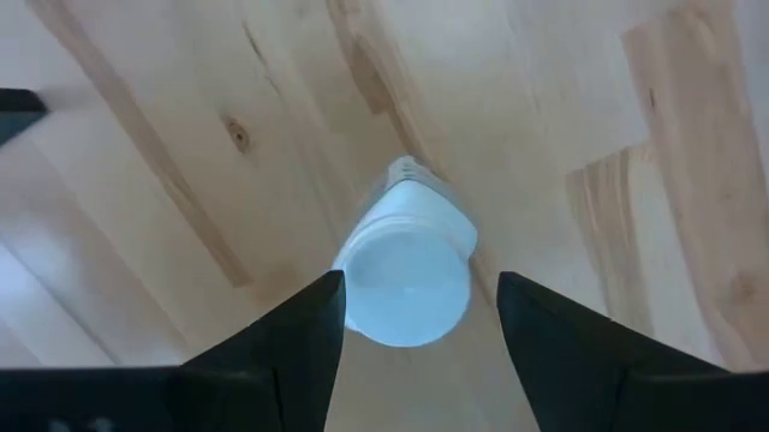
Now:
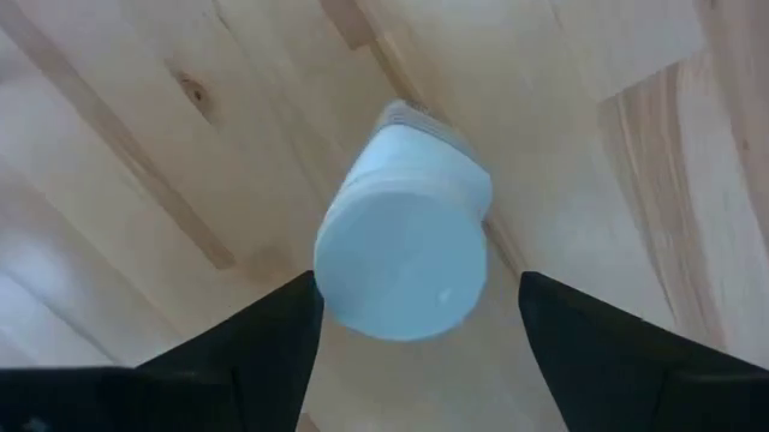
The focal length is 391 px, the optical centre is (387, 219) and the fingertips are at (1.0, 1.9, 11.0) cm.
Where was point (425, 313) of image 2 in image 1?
[419, 328]
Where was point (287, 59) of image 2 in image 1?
[320, 115]
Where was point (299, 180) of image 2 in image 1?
[316, 213]
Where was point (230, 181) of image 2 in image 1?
[256, 210]
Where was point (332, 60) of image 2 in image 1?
[356, 120]
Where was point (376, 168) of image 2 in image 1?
[389, 213]
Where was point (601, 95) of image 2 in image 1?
[568, 166]
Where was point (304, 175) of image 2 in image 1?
[321, 209]
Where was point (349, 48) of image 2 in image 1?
[371, 112]
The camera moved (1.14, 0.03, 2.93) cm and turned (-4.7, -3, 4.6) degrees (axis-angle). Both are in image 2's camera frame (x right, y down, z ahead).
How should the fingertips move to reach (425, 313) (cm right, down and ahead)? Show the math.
In image 1: (419, 328)
Lens distortion: small
Corrected for the turn = (419, 328) rotated by (4.7, 3, -4.6) degrees = (446, 291)
Shift in y = 291 − 313 = -22 px
Pixels from centre = 291 − 219 = 72 px
Depth = (focal length × move down − pixels from centre × move ahead) ÷ shift = (391 × 0.03 − 72 × 2.93) ÷ (-22) = (11.73 − 210.96) ÷ (-22) = -199.23 ÷ (-22) = 9.1 cm
Right of the camera = (x − centre x) × depth ÷ focal length = (425 − 387) × 9.1 ÷ 391 = 0.9 cm
Down from the camera = (y − centre y) × depth ÷ focal length = (313 − 219) × 9.1 ÷ 391 = 2.2 cm
Offset = (right, down, depth) − fingertips = (0.9, 2.2, 9.1) − (1.0, 1.9, 11.0) = (-0.1, 0.3, -1.9) cm
Is that point where the fingertips would close? yes
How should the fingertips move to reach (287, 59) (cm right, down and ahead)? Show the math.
In image 1: (320, 115)
Lens distortion: small
Corrected for the turn = (320, 115) rotated by (4.7, 3, -4.6) degrees = (330, 86)
Shift in x = 330 − 287 = 43 px
Pixels from centre = 330 − 387 = -57 px
Depth = (focal length × move right − pixels from centre × move ahead) ÷ shift = (391 × 1.14 − (-57) × 2.93) ÷ 43 = (445.74 − (-167.01)) ÷ 43 = 612.75 ÷ 43 = 14.2 cm
Right of the camera = (x − centre x) × depth ÷ focal length = (287 − 387) × 14.2 ÷ 391 = -3.6 cm
Down from the camera = (y − centre y) × depth ÷ focal length = (59 − 219) × 14.2 ÷ 391 = -5.8 cm
Offset = (right, down, depth) − fingertips = (-3.6, -5.8, 14.2) − (1.0, 1.9, 11.0) = (-4.6, -7.7, 3.2) cm
Is that point where the fingertips would close? no
